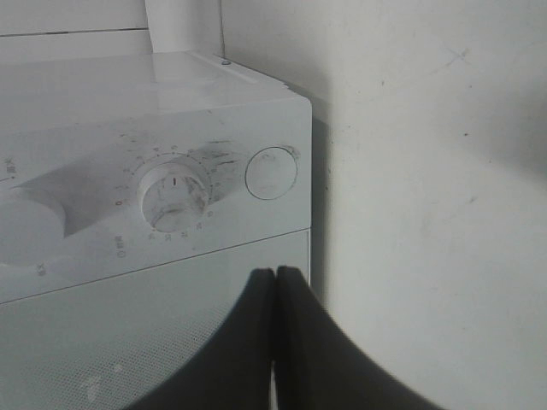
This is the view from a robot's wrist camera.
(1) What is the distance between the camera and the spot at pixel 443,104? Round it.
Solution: roughly 19 centimetres
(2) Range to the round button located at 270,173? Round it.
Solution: roughly 27 centimetres
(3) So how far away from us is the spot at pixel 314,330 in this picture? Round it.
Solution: roughly 8 centimetres
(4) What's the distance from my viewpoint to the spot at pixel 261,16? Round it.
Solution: roughly 36 centimetres
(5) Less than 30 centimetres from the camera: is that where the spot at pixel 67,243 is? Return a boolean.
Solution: true
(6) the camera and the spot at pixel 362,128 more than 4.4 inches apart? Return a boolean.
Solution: true
